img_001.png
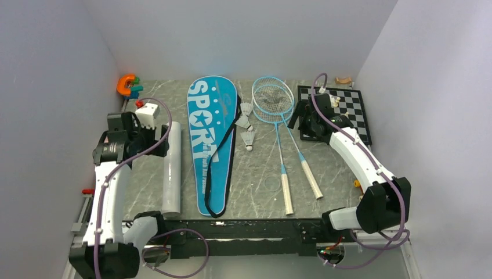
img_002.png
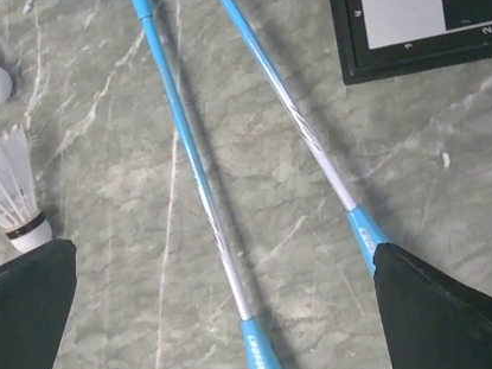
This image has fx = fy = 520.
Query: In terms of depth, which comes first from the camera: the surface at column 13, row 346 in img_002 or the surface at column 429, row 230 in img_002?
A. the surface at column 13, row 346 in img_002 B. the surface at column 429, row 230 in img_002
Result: A.
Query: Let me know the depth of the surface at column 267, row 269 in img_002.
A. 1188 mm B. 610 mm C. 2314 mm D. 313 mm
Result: D.
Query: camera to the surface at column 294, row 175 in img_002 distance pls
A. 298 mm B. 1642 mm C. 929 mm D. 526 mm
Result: A.
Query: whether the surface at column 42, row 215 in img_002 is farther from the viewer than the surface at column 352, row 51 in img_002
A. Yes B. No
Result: A.
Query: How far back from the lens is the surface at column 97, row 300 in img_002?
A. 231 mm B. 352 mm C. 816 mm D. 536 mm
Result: B.
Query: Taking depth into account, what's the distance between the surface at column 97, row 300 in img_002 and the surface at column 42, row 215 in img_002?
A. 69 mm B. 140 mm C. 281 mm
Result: A.
